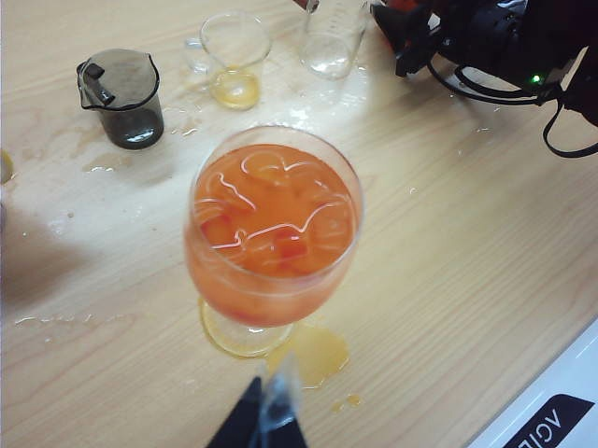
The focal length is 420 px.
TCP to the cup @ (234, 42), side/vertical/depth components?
7.0 centimeters to the left / 3.1 centimeters up / 41.2 centimeters forward.
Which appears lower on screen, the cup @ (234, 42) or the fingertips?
The fingertips.
